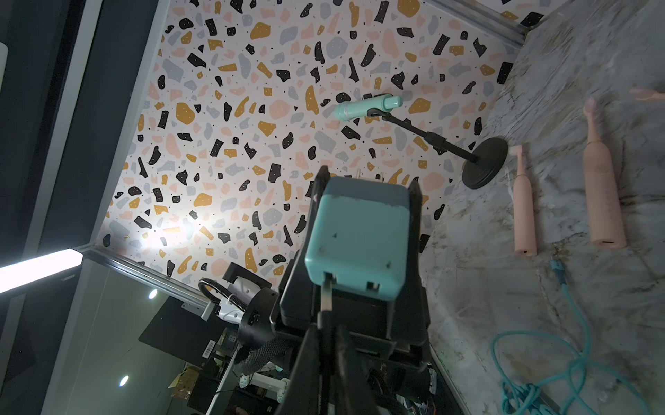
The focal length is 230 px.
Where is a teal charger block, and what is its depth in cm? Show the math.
Pixel: (358, 238)
Opposite edges: (313, 225), (407, 246)
Apparent size = sqrt((407 - 313)^2 + (246 - 225)^2) = 96 px
True size ≈ 3.9 cm
Depth = focal length * true size / apparent size = 230 * 3.9 / 96 = 9.3 cm
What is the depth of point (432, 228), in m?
0.706
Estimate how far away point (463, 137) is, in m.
0.675
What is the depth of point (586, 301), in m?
0.255
